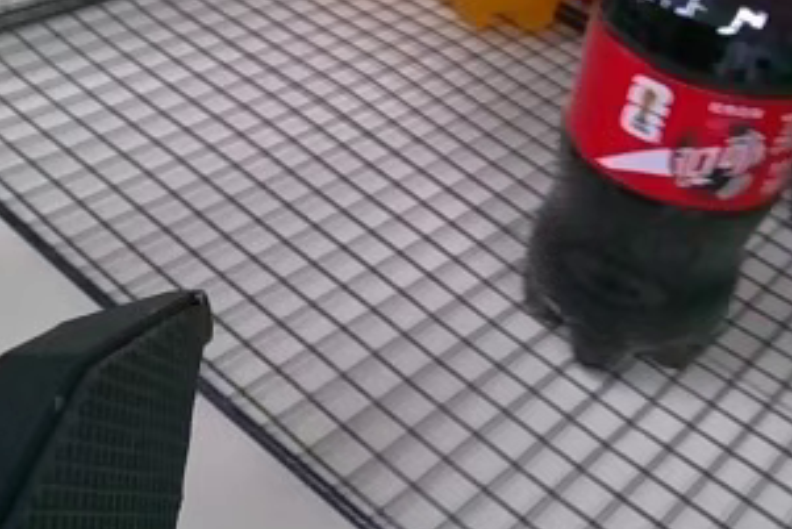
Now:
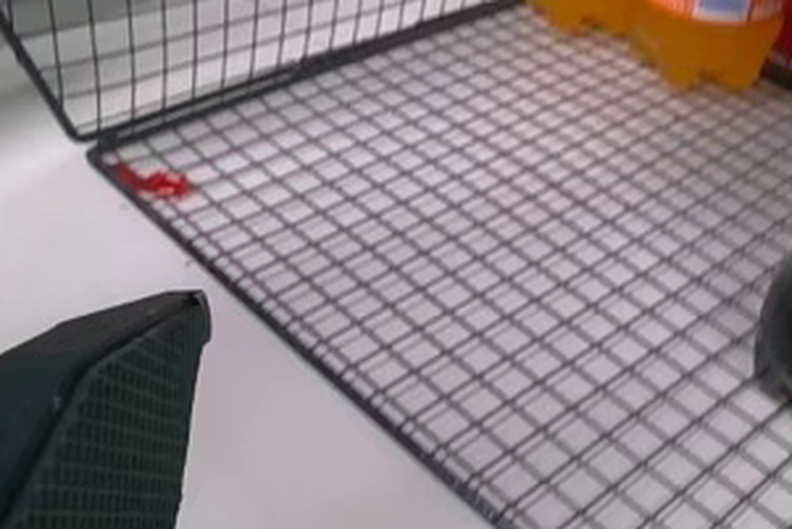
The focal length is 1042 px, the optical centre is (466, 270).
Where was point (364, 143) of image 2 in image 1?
[151, 70]
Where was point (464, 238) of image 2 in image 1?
[248, 165]
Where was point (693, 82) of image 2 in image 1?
[489, 22]
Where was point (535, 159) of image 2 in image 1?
[327, 91]
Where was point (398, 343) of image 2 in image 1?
[173, 267]
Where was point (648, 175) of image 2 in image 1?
[438, 109]
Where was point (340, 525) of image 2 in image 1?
hidden
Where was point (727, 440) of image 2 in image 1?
[493, 359]
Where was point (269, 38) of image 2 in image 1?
out of view
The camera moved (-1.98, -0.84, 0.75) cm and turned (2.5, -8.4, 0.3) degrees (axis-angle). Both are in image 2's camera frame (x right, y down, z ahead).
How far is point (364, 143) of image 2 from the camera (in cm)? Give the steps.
In image 1: (151, 70)
Lens distortion: small
With the camera's turn undone = (151, 70) rotated by (-2.5, 8.4, -0.3) degrees = (313, 124)
Disparity in x = 313 - 364 = -51 px
Pixels from centre = 313 - 466 = -153 px
Depth = (focal length · move right - pixels from centre · move ahead) / disparity = (1042 · (-1.98) - (-153) · 0.75) / (-51) = (-2063.16 - (-114.75)) / (-51) = -1948.41 / (-51) = 38.2 cm
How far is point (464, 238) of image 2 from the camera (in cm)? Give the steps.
In image 1: (248, 165)
Lens distortion: small
With the camera's turn undone = (248, 165) rotated by (-2.5, 8.4, -0.3) degrees = (404, 213)
Disparity in x = 404 - 464 = -60 px
Pixels from centre = 404 - 466 = -62 px
Depth = (focal length · move right - pixels from centre · move ahead) / disparity = (1042 · (-1.98) - (-62) · 0.75) / (-60) = (-2063.16 - (-46.5)) / (-60) = -2016.66 / (-60) = 33.6 cm
